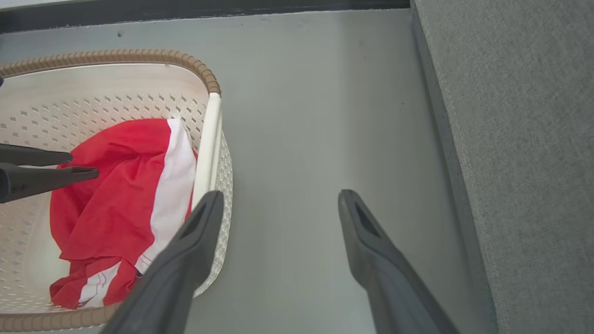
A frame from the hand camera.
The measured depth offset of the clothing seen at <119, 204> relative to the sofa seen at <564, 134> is 17.2 centimeters.
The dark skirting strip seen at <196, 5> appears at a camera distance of 51.6 centimeters.
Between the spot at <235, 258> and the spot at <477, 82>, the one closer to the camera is the spot at <477, 82>.
